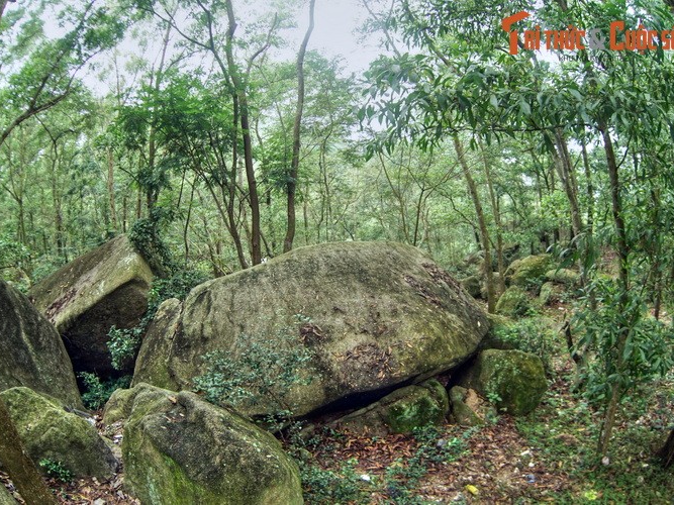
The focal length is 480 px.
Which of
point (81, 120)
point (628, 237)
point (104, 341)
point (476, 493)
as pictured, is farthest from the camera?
point (81, 120)

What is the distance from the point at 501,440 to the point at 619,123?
15.1 ft

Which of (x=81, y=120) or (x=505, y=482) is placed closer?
(x=505, y=482)

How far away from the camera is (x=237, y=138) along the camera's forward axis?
12564 mm

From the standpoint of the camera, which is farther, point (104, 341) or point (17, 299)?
point (104, 341)

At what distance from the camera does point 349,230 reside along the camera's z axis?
2233 cm

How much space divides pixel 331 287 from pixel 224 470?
418 cm

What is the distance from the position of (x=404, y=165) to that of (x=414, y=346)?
11.0 m

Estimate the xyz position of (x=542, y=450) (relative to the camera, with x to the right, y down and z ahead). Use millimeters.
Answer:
(2640, 2557, 6186)

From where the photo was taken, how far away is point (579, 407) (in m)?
6.40

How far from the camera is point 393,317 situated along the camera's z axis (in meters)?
7.82

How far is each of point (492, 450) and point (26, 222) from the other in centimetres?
2621

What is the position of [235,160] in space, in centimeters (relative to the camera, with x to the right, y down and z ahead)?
(-261, -238, 1235)

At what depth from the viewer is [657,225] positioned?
4.44 meters

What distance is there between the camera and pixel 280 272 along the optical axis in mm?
8299

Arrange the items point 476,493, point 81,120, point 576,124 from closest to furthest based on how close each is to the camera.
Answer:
point 576,124, point 476,493, point 81,120

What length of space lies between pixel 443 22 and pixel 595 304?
4.71m

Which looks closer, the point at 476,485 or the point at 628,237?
the point at 628,237

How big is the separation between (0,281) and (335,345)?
16.5ft

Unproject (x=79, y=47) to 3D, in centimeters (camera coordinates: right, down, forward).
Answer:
(-621, -493, 1152)

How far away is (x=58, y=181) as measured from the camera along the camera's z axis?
2248cm

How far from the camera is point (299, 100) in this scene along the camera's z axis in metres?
14.0

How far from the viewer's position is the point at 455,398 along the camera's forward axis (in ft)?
24.5
